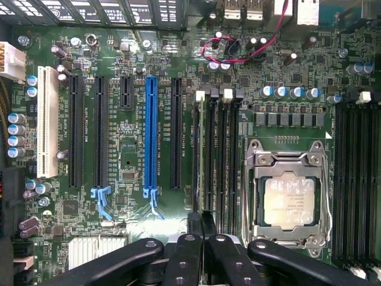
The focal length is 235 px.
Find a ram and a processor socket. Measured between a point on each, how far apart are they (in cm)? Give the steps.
Ram: at (201, 166), depth: about 19.3 cm
Processor socket: at (289, 199), depth: about 19.7 cm
Difference in the image plane: about 7.9 cm
Depth difference = 19.7 - 19.3 = 0.4 cm
Total distance = sqrt(difference in the image plane^2 + depth difference^2) = sqrt(7.9^2 + 0.4^2) = 7.9 cm
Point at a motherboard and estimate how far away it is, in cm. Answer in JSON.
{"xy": [129, 160], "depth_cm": 19.6}
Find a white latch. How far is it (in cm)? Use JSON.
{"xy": [200, 94], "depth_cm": 18.0}
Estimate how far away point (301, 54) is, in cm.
20.3
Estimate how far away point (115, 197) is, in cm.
19.6
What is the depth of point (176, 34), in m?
0.197
